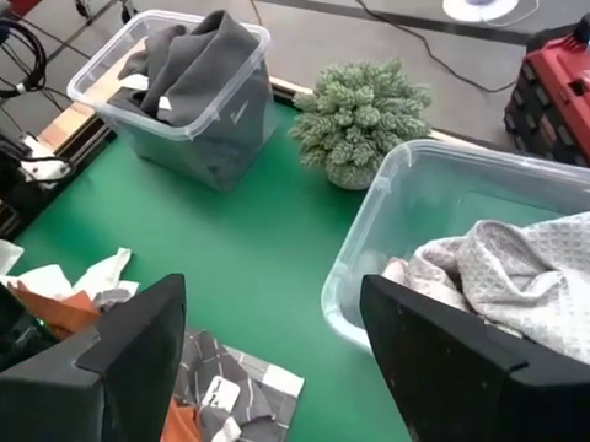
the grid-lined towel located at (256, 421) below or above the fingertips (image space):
below
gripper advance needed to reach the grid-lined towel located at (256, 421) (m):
0.206
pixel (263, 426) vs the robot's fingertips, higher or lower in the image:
lower
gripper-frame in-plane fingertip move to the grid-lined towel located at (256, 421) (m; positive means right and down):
(0.002, 0.271)
